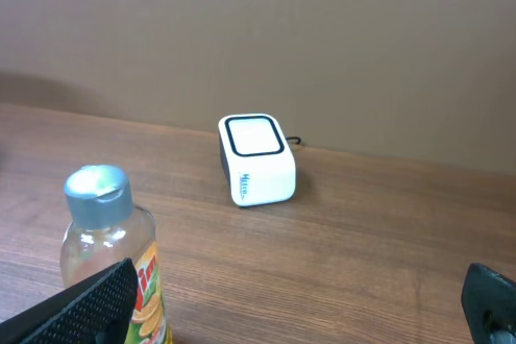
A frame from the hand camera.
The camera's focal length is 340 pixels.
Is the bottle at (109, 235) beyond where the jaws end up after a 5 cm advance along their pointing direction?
yes
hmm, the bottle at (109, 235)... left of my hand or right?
left
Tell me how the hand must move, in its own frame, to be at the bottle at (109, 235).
left by 10.5 cm; down by 4.5 cm; forward by 7.7 cm
